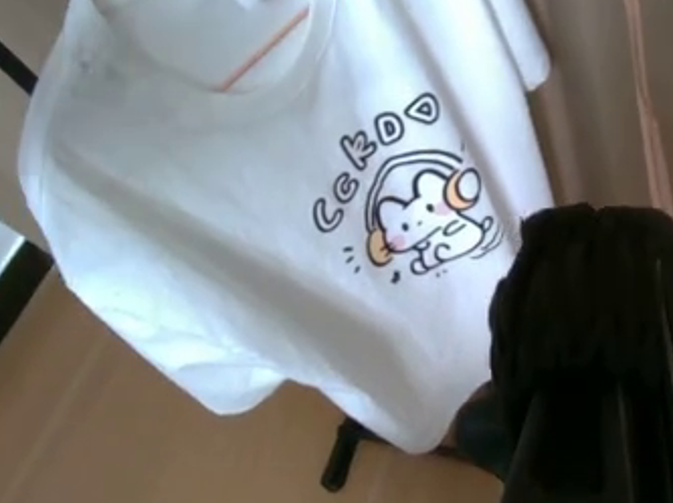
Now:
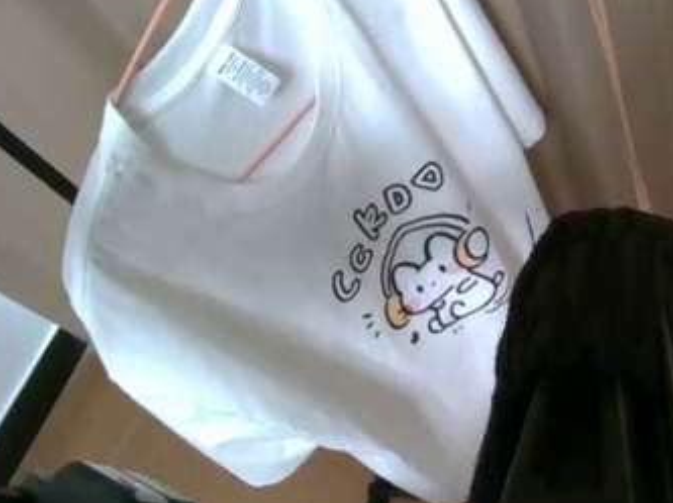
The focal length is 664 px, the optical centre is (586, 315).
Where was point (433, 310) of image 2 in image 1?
[417, 250]
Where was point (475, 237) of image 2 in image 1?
[467, 178]
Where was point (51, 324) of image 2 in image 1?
[17, 235]
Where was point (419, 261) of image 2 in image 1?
[406, 198]
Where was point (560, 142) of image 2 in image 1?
[563, 84]
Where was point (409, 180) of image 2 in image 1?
[402, 110]
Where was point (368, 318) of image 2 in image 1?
[349, 251]
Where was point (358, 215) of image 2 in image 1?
[346, 141]
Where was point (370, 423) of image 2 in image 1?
[343, 360]
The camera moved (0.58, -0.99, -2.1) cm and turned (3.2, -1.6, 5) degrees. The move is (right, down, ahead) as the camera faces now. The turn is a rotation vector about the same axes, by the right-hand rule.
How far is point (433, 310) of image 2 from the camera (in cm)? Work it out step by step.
Same point in image 1: (417, 250)
Lens distortion: small
Without the rotation = (417, 250) rotated by (-3.2, 1.6, -5) degrees = (434, 302)
Disparity in y = 302 − 310 = -8 px, too small to triangulate
Estimated depth ≈ 81.4 cm
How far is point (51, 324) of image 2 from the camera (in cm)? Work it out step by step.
Same point in image 1: (17, 235)
Lens distortion: too large to triangulate
Estimated depth ≈ 172.2 cm
